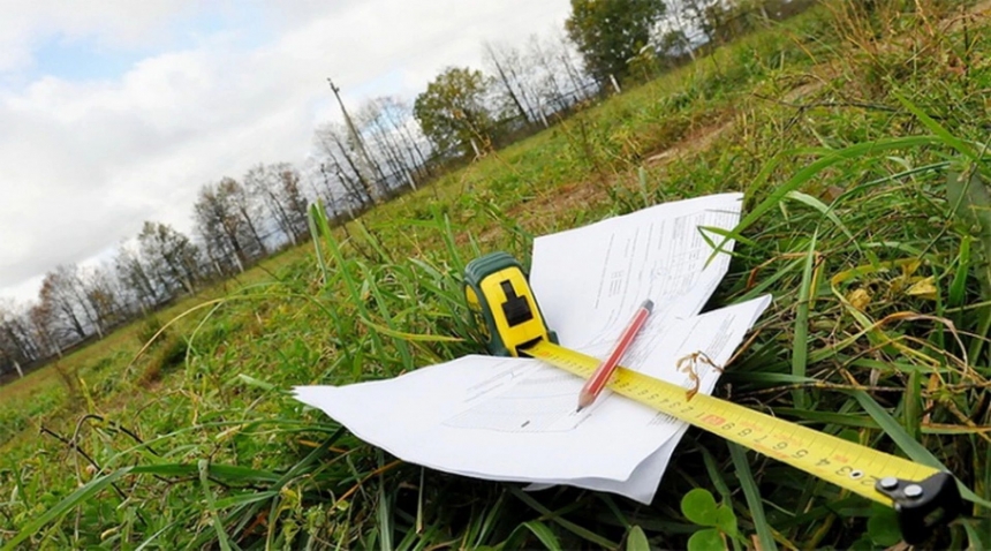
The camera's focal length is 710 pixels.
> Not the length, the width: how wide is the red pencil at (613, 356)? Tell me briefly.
Probably around 0.006 meters.
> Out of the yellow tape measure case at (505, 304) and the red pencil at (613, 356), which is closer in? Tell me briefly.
Looks like the red pencil.
